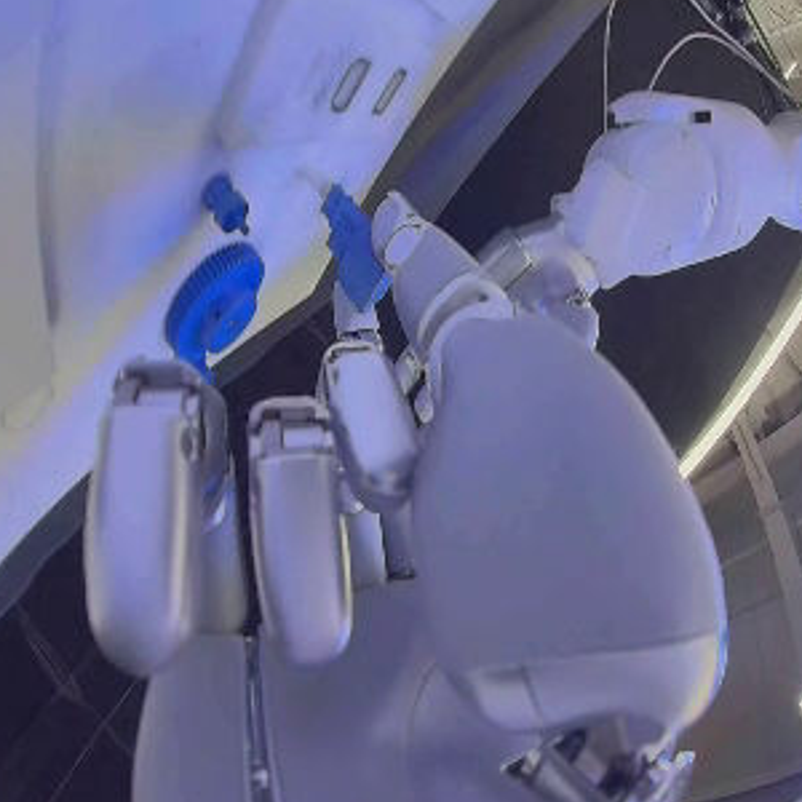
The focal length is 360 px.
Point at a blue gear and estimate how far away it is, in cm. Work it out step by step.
Position in the image: (215, 303)
Opposite edges: (173, 346), (260, 259)
Span in pixels = √((260 − 173)² + (346 − 259)²) = 123 px
True span ≈ 5.7 cm
Depth = focal length × true span ÷ span in pixels = 360 × 5.7 ÷ 123 = 16.7 cm
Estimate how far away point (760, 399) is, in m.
2.177
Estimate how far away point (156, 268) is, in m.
0.118
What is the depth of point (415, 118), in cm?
25.0
